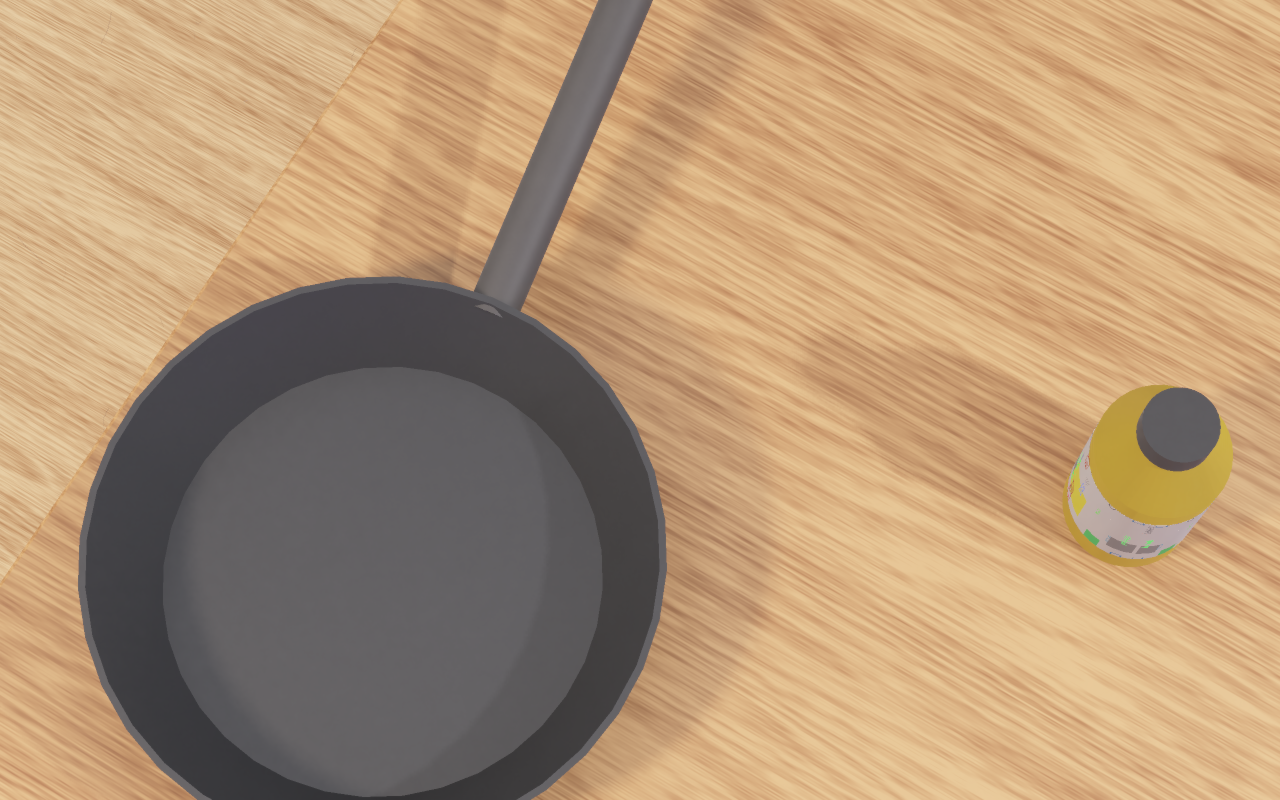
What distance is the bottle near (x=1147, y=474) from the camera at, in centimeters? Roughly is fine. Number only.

100

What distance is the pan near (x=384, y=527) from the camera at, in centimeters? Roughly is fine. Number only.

110

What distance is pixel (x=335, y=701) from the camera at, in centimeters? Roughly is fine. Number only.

108

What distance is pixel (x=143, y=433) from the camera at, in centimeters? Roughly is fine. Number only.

108

